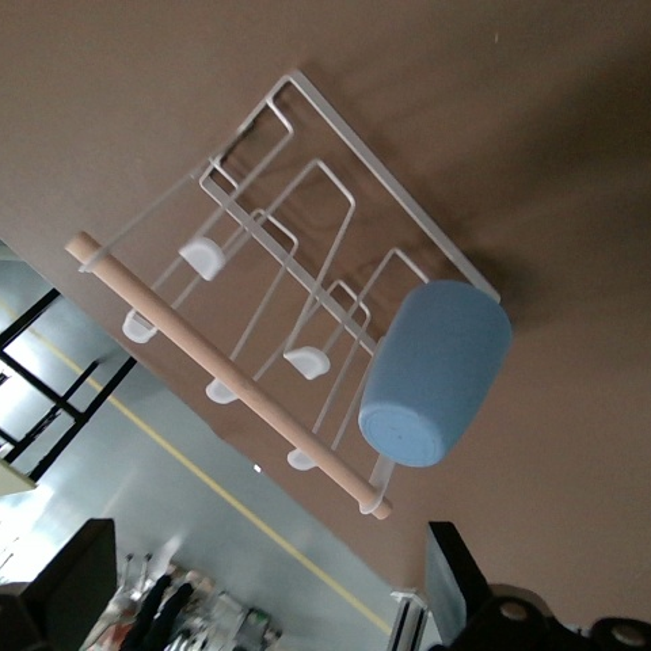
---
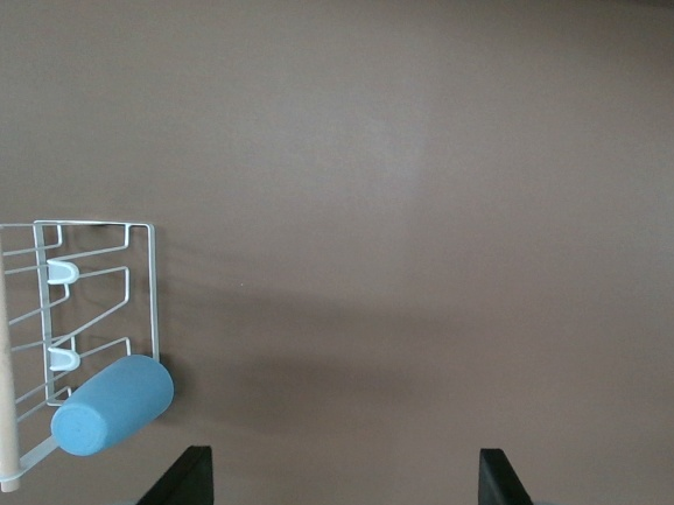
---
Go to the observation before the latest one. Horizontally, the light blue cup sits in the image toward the right.
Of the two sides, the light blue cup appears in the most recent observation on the left.
